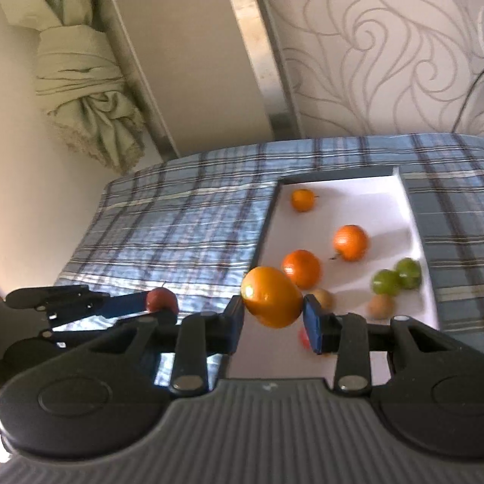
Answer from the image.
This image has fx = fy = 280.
Which direction, right or left, gets the orange @ (271,298) over to the tray @ (366,197)?
Right.
Which way, up or down in the image, would the orange @ (271,298) have to slide to end up at the tray @ (366,197)?
Up.
With the tray @ (366,197) as the destination, does the orange @ (271,298) travel closer to the camera or farther from the camera?
Farther.
Is the orange @ (271,298) small enough across to fit between gripper fingers set to 0.8 inches?
No.
